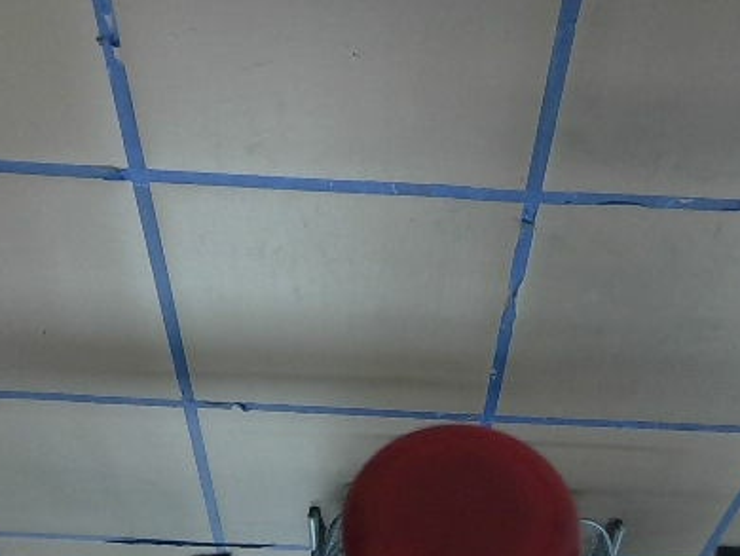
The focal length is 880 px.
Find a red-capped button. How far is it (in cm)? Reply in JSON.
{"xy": [460, 515], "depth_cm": 14.8}
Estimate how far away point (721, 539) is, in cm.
84.4
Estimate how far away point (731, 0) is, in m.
0.440
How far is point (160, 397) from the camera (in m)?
0.699
